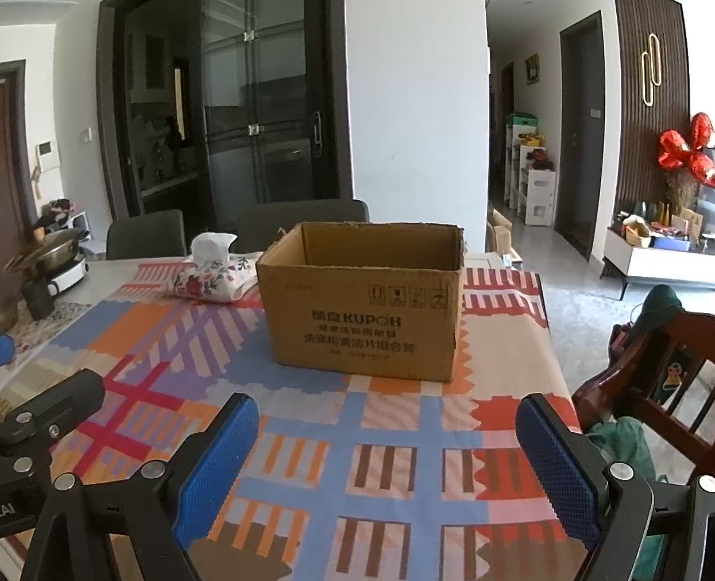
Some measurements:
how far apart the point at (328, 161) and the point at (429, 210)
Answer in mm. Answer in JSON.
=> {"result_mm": 530}
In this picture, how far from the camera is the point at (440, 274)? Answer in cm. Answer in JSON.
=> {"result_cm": 34.1}
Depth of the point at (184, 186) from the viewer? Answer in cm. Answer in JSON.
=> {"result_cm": 254.4}
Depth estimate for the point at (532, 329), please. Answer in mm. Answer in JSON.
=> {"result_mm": 488}
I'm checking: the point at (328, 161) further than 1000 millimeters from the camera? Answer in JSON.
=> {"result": true}
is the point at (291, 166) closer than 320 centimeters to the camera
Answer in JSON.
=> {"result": true}
